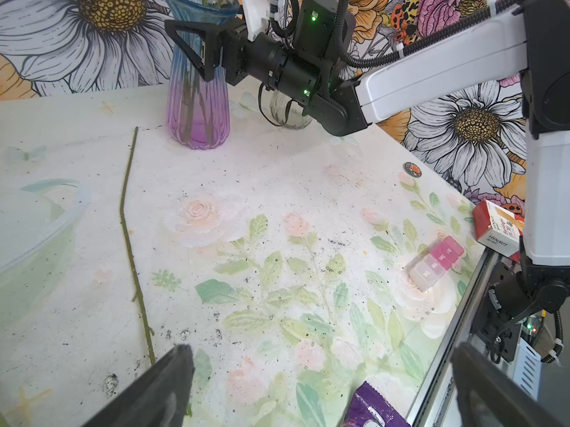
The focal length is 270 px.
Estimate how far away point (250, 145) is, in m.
0.542
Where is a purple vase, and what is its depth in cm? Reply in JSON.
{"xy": [197, 100], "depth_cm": 43.0}
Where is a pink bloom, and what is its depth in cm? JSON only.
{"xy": [310, 356], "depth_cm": 33.0}
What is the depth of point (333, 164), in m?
0.594
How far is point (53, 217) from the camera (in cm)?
33.2
